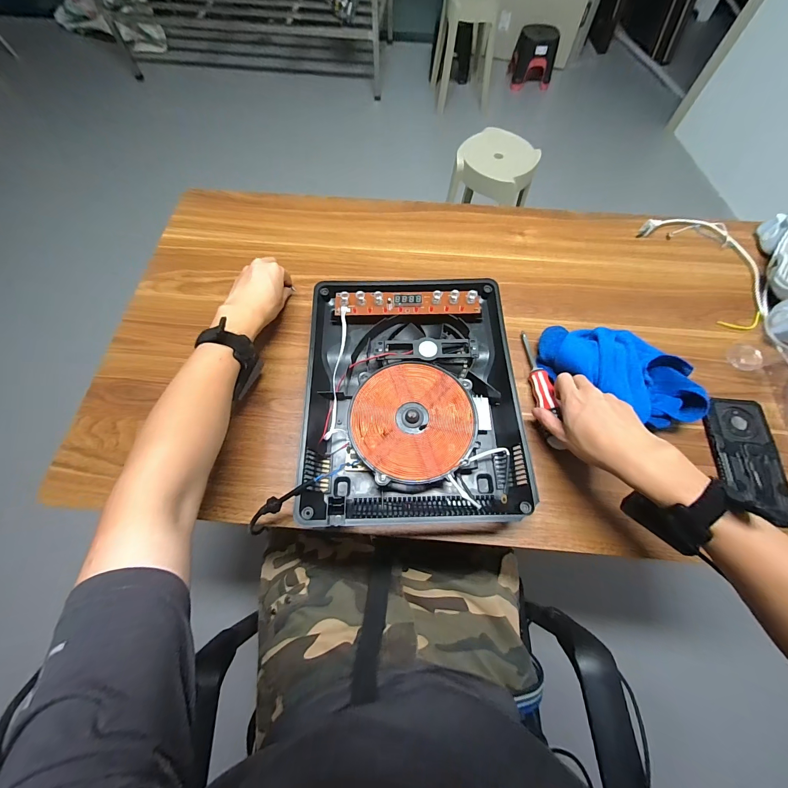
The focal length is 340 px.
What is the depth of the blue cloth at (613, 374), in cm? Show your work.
Edge pixels: (543, 330), (706, 415)
Physical size across the view ≈ 25.8 cm
Size in the image = √((706 - 543)² + (415 - 330)²) = 184 px
Depth = focal length · physical size / size in the image = 340 · 25.8 / 184 = 47.7 cm
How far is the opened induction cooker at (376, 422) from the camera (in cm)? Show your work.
Edge pixels: (257, 511), (535, 510)
Physical size across the view ≈ 37.6 cm
Size in the image = √((535 - 257)² + (511 - 510)²) = 278 px
Depth = focal length · physical size / size in the image = 340 · 37.6 / 278 = 46.0 cm
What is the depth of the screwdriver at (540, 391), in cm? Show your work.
Edge pixels: (526, 335), (554, 449)
Physical size across the view ≈ 16.7 cm
Size in the image = √((554 - 526)² + (449 - 335)²) = 117 px
Depth = focal length · physical size / size in the image = 340 · 16.7 / 117 = 48.5 cm
